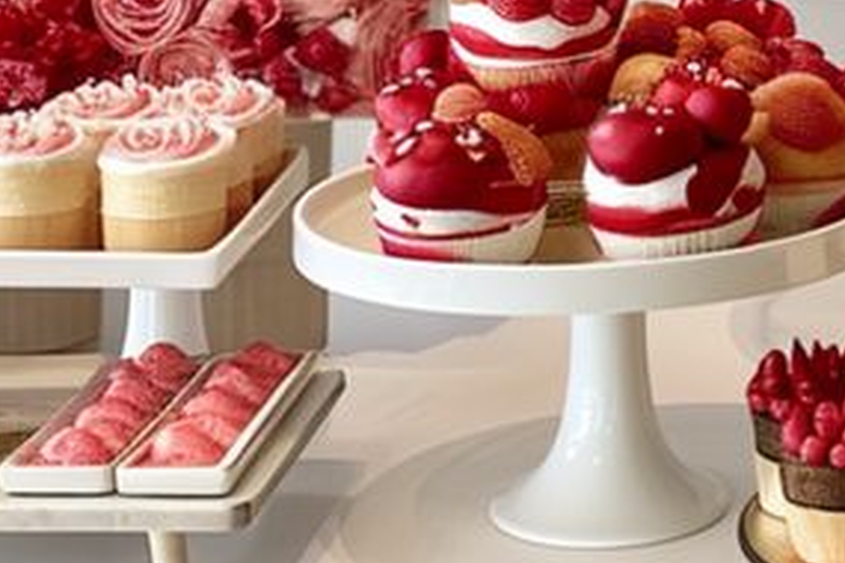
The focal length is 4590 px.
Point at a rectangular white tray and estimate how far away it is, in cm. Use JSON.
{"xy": [232, 460], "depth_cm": 166.6}
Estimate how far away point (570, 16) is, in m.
1.718
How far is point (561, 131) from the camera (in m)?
1.722
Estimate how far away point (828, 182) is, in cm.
172.8
